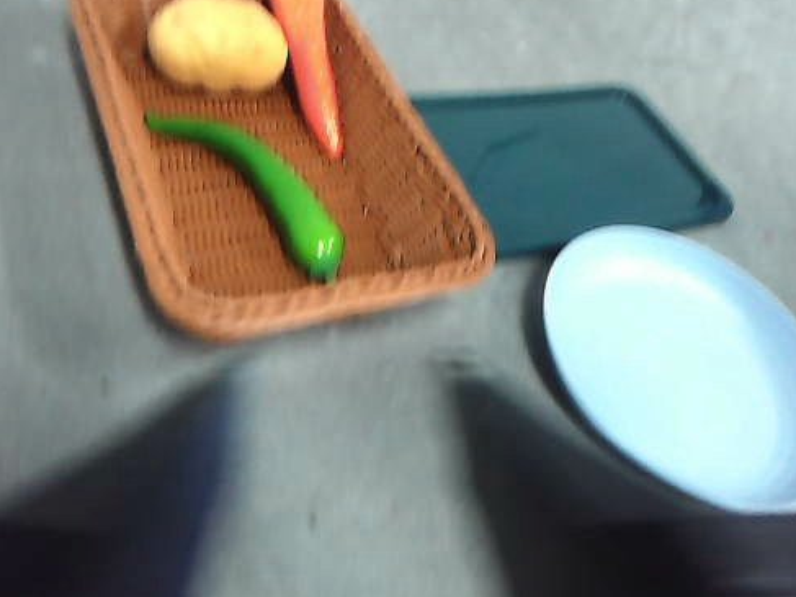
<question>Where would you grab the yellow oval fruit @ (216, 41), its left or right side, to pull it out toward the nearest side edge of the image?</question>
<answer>left</answer>
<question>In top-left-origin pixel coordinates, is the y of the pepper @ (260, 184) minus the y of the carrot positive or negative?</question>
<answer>positive</answer>
